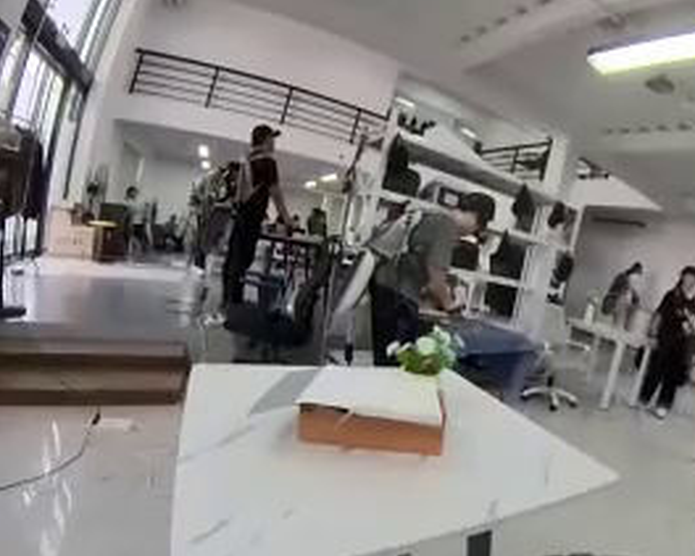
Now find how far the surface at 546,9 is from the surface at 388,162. about 147 centimeters
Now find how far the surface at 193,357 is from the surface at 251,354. about 44 centimeters
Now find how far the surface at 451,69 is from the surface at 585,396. about 335 centimeters
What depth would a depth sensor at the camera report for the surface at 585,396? about 329 centimeters
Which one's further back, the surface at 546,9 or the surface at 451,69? the surface at 451,69
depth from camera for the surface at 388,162 about 280 centimeters
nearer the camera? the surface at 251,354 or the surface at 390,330 the surface at 390,330
